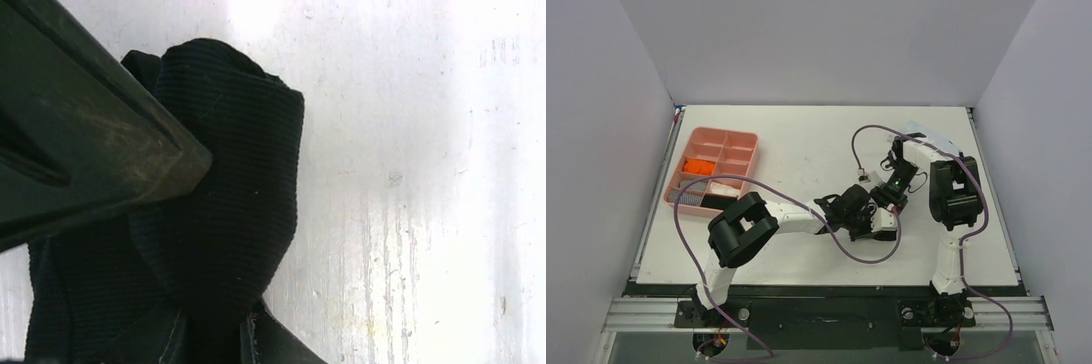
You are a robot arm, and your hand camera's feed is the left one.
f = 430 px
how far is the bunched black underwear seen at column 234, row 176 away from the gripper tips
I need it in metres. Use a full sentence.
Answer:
The gap between the jaw tips and the bunched black underwear seen at column 234, row 176 is about 0.056 metres.
